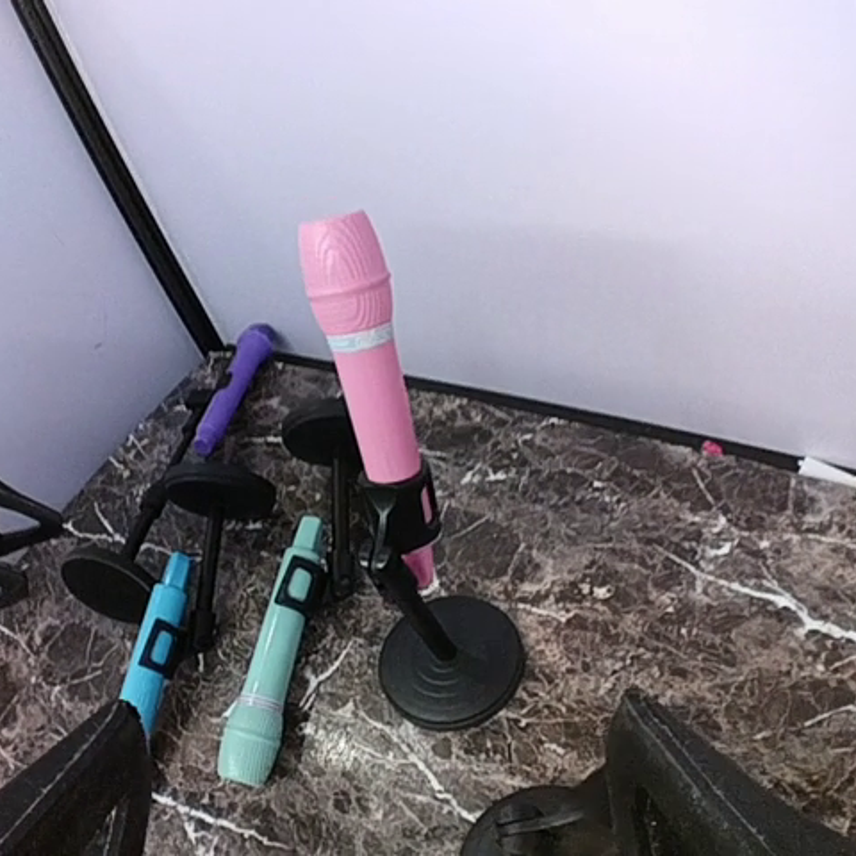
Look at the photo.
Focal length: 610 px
Q1. If someone wants the gripper to back off from the teal microphone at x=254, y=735, which way, left or right, should they move it in the camera's view?
A1. Right.

Q2. If the camera pans steadily, which direction, left or right, makes the teal microphone drop out of view soonest?
A2. Right.

